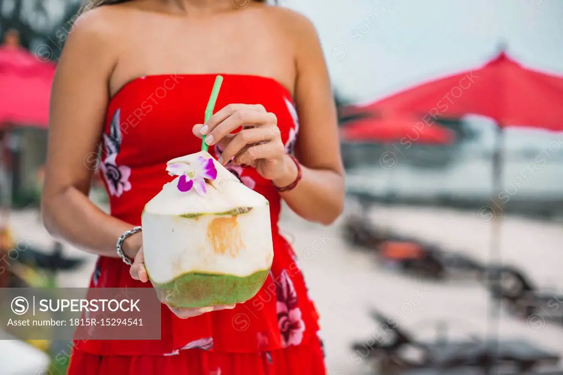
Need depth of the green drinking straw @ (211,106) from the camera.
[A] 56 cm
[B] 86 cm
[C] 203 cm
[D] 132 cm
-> [B]
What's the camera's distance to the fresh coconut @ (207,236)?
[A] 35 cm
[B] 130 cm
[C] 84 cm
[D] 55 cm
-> [C]
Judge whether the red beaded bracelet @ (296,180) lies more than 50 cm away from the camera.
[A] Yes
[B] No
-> [A]
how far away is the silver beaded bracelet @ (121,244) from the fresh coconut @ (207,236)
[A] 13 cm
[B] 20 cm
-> [A]
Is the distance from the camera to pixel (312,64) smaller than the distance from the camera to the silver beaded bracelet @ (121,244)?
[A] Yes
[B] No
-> [B]
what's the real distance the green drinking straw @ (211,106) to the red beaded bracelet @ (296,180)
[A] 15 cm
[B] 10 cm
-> [A]
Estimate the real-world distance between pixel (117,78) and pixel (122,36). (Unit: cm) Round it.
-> 5 cm
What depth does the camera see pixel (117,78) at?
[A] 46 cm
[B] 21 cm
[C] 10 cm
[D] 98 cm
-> [D]
